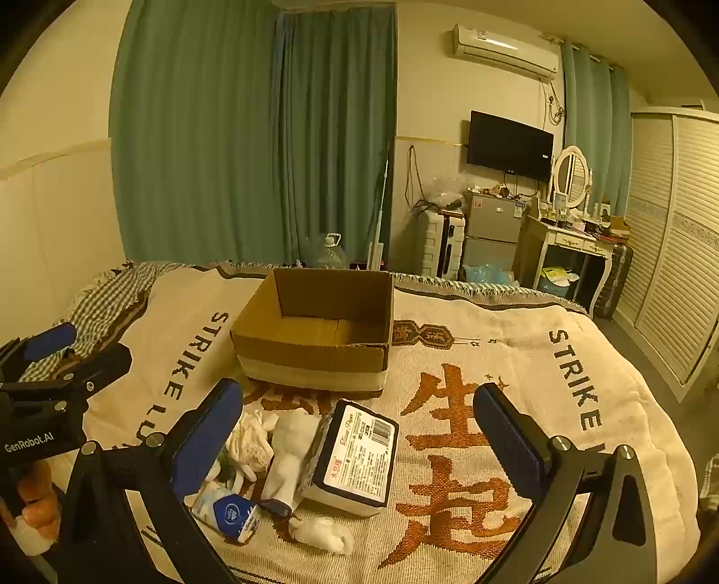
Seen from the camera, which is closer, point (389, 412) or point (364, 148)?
point (389, 412)

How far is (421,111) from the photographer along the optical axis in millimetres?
1703

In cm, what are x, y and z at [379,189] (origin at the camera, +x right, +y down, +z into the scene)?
(16.0, -89.9, 209.9)

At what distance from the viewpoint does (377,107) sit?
1.777m

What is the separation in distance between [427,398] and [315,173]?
211.3 cm

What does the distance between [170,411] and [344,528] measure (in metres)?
0.330

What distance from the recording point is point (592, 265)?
1763 millimetres

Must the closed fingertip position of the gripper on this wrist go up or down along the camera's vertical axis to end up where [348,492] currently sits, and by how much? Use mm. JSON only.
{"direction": "down", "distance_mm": 141}

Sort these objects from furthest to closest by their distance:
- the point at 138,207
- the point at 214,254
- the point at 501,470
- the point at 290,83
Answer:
1. the point at 290,83
2. the point at 214,254
3. the point at 138,207
4. the point at 501,470

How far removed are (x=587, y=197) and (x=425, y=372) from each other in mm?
2396

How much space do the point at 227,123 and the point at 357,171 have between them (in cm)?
111.5

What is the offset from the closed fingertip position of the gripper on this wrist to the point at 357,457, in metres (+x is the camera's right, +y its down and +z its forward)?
(-0.002, 0.121, 0.118)

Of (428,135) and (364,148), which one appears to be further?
(364,148)

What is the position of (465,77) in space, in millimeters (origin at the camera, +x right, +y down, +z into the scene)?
(812, -1712, 1483)

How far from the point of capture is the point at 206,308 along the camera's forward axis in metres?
0.564

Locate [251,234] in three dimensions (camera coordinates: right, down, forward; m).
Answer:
(-0.740, -0.464, 1.779)

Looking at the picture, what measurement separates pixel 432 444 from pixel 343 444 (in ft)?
0.464

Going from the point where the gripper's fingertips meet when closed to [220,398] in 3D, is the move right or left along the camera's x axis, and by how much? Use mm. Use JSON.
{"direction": "left", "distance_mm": 52}

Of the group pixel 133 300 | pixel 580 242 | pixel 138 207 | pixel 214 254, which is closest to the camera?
pixel 133 300

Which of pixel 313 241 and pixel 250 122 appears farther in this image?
pixel 313 241

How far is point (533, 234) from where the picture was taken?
1762 millimetres

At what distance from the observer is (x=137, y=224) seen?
818 mm

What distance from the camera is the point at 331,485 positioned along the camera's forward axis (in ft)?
0.700

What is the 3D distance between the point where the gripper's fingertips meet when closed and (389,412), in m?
0.274

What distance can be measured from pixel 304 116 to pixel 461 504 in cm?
241.3

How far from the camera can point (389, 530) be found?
216 mm

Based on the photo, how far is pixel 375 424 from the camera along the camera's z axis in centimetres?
28.8
